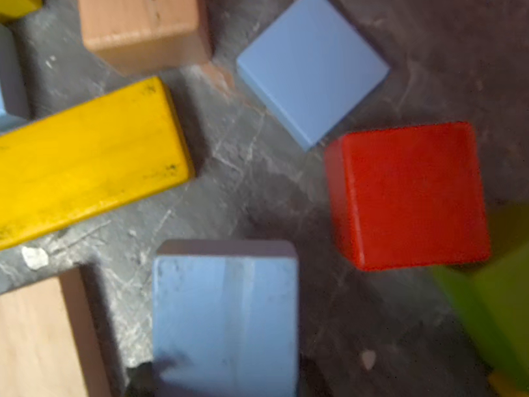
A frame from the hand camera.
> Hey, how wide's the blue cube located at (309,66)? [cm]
Roughly 3.0 cm.
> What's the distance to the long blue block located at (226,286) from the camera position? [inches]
Its depth is about 3.3 in.
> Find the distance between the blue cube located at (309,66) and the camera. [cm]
The camera is 11.7 cm from the blue cube located at (309,66).
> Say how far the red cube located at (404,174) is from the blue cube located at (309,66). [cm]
approx 3.6 cm
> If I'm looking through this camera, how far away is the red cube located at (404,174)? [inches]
That's 3.9 in.
